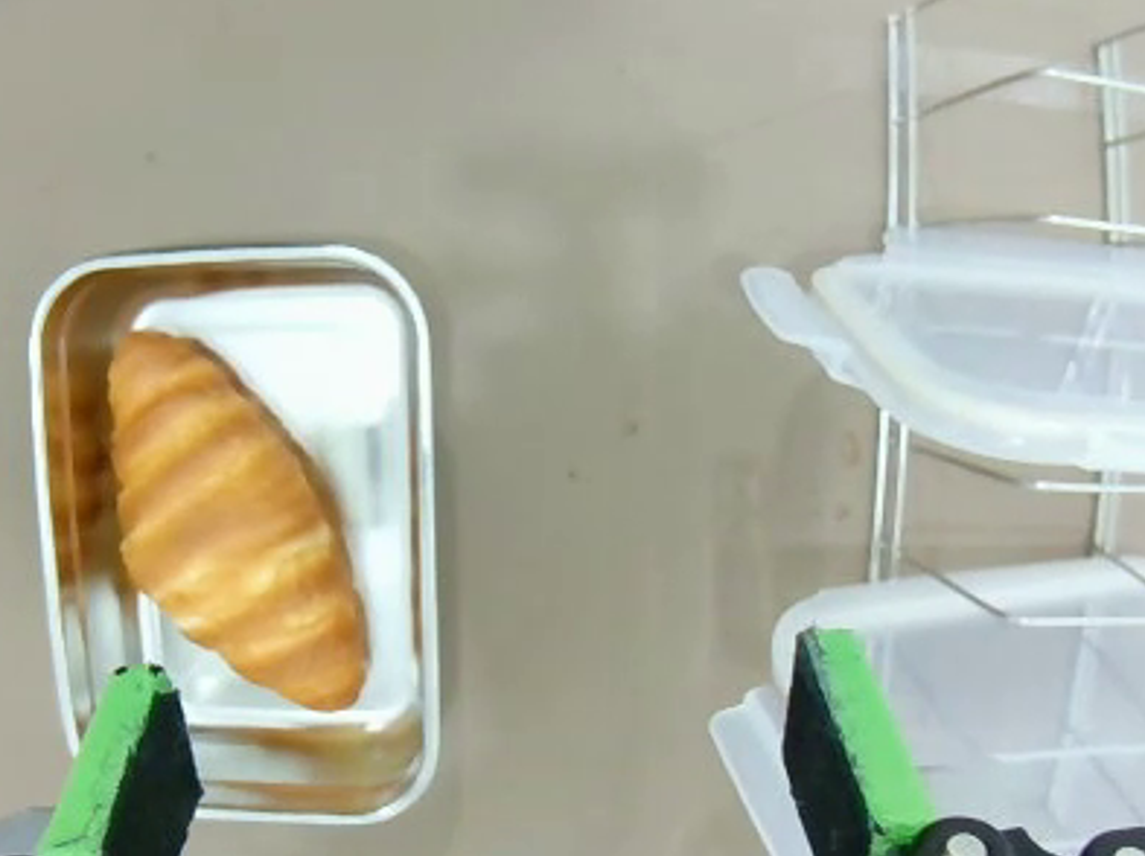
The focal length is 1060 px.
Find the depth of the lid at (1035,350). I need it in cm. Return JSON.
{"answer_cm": 24}
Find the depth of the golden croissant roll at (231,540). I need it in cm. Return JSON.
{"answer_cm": 33}
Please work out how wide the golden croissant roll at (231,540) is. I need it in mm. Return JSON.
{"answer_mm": 72}
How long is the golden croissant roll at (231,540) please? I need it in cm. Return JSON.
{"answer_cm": 13}
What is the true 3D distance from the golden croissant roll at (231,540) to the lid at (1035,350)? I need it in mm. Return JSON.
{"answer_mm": 241}
